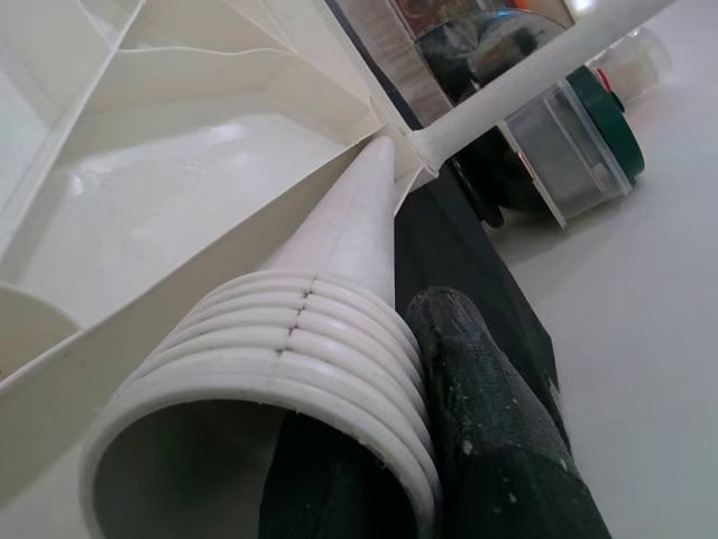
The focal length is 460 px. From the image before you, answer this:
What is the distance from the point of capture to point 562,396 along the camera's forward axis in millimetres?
772

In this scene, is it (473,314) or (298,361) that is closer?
(298,361)

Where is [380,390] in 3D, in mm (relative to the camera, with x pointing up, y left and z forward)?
(-16, -3, 59)

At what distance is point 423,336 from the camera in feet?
0.239

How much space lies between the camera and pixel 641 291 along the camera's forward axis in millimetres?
817

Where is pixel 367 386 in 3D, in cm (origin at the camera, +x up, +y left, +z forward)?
(-1.6, -0.1, 5.8)

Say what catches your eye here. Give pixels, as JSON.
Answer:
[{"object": "ribbed threads", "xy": [325, 338]}]

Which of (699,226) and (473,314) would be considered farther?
(699,226)

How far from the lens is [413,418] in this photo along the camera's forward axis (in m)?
0.060

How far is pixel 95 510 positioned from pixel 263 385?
3.0 centimetres

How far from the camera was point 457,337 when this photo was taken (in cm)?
6.8

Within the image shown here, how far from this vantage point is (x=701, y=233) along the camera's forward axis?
2.706 ft

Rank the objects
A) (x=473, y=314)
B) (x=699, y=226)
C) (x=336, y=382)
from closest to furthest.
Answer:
(x=336, y=382) → (x=473, y=314) → (x=699, y=226)

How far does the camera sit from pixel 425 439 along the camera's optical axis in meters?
0.060

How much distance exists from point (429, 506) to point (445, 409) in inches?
0.49

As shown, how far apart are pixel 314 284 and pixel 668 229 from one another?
3.235ft

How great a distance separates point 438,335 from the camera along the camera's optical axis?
2.74 inches
